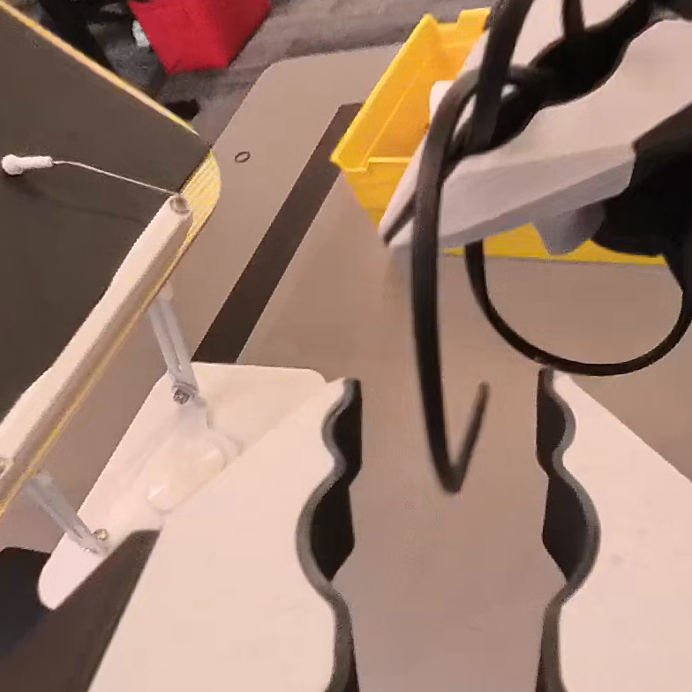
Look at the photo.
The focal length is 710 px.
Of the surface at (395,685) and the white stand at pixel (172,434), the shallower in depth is the surface at (395,685).
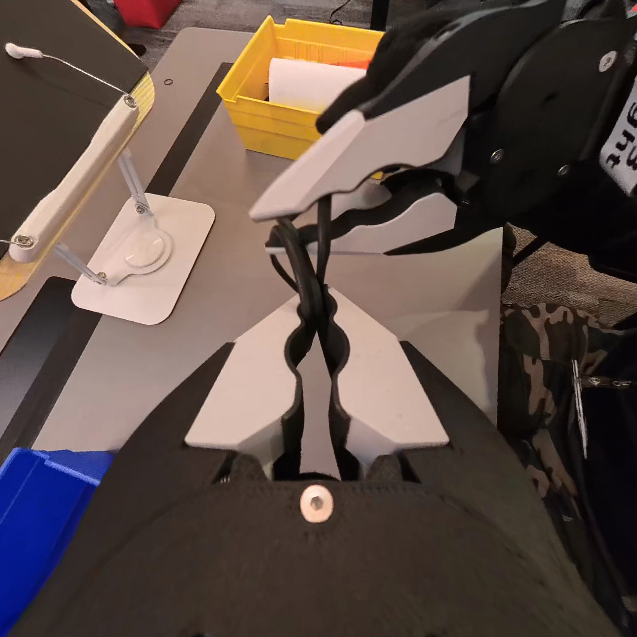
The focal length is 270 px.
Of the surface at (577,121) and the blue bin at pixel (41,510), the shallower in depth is the surface at (577,121).
